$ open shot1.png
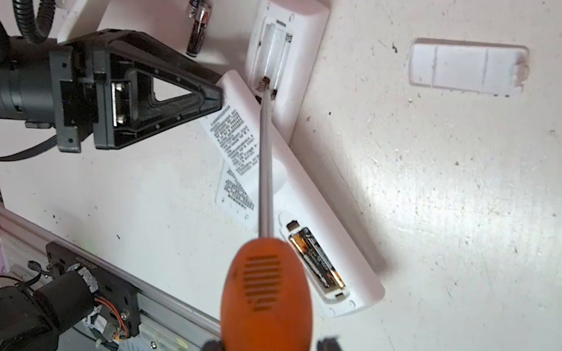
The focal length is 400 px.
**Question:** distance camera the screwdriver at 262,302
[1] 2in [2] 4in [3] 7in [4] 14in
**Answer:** 2

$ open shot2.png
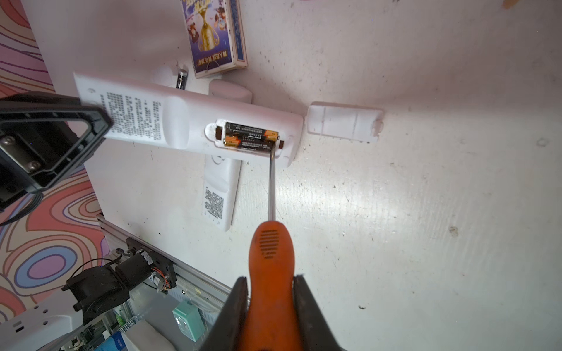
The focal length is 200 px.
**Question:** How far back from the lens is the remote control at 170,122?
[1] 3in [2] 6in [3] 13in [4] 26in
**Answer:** 2

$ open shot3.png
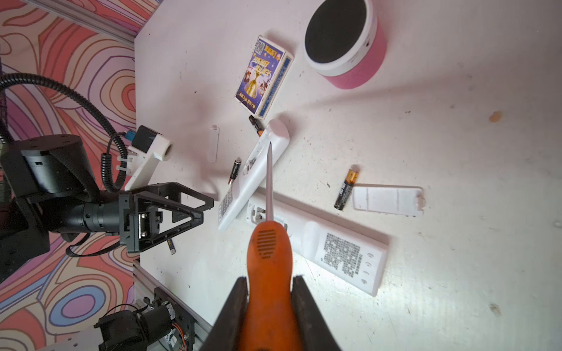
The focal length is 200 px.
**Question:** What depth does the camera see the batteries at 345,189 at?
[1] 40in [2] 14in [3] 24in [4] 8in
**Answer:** 4

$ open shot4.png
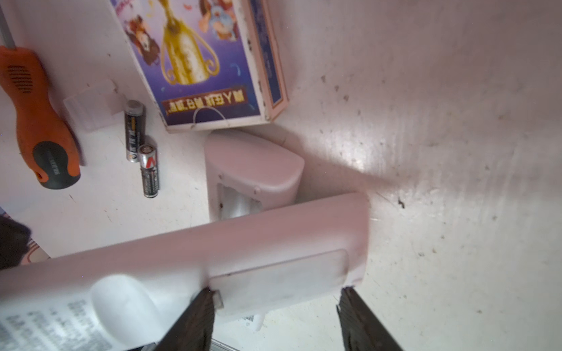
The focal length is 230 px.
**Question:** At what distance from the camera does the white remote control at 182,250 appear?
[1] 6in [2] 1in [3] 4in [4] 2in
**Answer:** 3

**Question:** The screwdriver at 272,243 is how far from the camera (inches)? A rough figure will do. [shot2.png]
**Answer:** 4in

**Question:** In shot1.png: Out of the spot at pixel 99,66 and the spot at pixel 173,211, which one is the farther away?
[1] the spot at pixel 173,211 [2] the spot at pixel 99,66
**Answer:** 1

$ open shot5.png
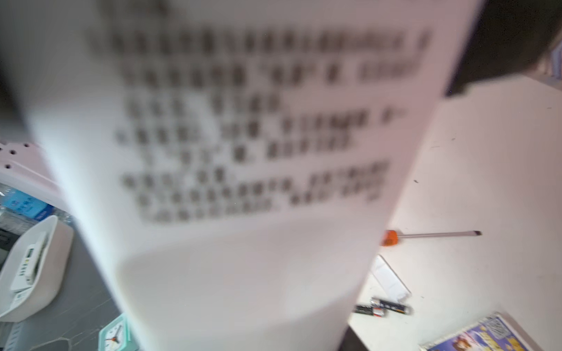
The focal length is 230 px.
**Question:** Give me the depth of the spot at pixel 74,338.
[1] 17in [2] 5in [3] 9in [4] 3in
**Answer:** 1

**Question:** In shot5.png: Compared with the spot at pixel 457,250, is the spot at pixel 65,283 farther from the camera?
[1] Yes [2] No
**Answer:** 1

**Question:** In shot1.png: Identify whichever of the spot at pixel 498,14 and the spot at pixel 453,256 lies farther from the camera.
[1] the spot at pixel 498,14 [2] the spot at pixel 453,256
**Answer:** 2

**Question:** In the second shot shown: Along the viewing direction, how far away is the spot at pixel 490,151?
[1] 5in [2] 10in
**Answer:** 1

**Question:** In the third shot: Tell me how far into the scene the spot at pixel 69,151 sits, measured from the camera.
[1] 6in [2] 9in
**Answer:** 2

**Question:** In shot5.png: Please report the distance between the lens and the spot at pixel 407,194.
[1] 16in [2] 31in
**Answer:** 1

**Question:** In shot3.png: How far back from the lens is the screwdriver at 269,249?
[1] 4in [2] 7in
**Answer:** 1

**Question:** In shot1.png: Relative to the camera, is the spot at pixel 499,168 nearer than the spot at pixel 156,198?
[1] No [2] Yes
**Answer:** 2

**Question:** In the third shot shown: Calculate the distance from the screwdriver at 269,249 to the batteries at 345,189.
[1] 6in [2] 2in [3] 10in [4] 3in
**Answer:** 1

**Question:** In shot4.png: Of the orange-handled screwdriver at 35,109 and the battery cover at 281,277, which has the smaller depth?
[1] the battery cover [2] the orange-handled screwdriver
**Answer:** 1

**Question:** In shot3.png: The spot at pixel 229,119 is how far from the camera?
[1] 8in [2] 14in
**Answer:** 2

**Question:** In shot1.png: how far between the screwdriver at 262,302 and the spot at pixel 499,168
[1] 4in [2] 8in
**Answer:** 2

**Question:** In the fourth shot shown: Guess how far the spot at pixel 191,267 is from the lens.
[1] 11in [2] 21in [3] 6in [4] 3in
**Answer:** 4

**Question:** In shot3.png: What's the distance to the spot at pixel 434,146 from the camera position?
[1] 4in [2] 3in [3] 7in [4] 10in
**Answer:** 3

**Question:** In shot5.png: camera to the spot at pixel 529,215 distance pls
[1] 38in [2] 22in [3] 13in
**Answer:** 3

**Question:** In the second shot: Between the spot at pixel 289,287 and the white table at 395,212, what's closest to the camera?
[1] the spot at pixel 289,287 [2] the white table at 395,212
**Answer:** 1

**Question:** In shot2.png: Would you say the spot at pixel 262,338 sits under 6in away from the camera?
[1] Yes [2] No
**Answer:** 1

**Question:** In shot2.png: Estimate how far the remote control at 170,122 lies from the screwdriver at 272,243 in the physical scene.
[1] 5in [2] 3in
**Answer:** 1

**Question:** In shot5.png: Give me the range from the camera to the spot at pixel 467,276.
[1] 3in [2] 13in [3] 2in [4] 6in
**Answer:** 2

